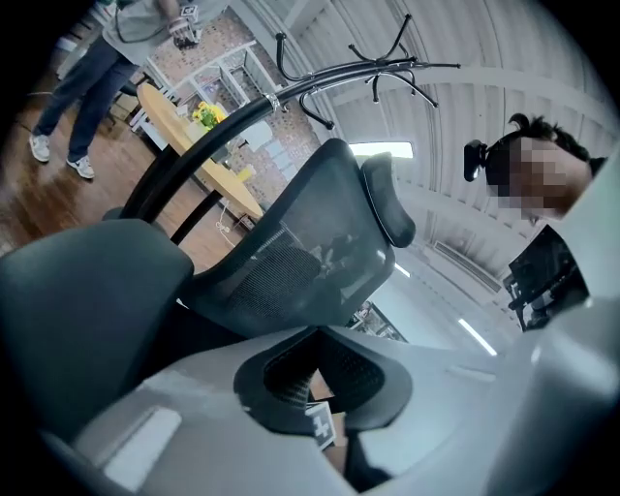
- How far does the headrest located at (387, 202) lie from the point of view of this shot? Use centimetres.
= 43.7
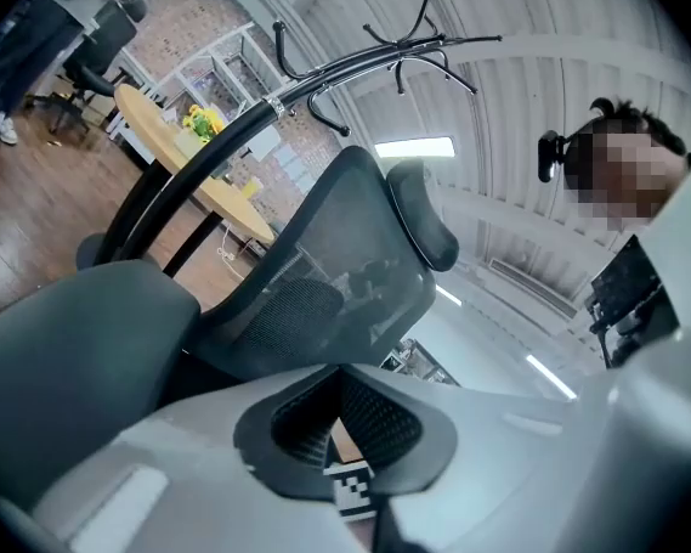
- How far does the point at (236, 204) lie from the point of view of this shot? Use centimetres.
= 57.4
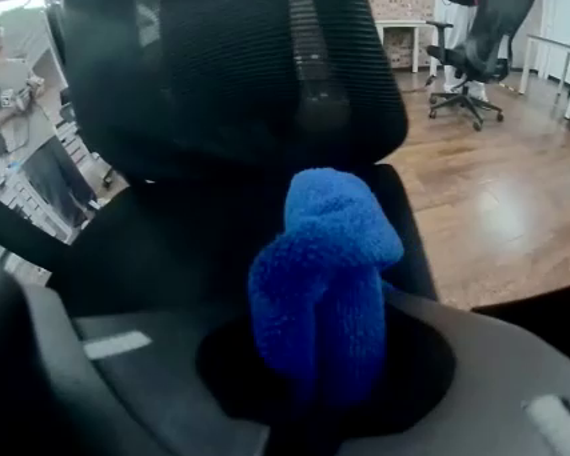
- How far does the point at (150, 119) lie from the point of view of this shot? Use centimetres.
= 20.6
